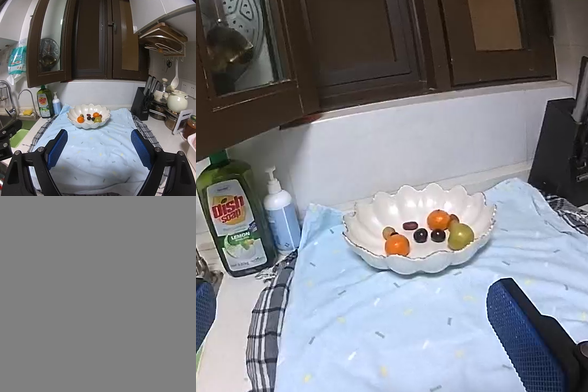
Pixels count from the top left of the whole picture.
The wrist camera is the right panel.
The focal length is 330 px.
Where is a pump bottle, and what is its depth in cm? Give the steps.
Position in the image: (281, 213)
Endpoints: (269, 172), (292, 251)
Apparent size = sqrt((292 - 269)**2 + (251 - 172)**2) = 82 px
True size ~ 16.9 cm
Distance = focal length * true size / apparent size = 330 * 16.9 / 82 = 68.0 cm
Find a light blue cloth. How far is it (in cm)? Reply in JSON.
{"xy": [409, 358], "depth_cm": 36.9}
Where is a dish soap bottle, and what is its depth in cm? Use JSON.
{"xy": [235, 224], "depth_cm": 57.9}
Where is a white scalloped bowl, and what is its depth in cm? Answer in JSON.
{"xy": [468, 205], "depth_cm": 63.9}
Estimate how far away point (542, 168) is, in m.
0.69
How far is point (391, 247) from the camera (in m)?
0.57
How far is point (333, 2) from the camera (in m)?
0.72
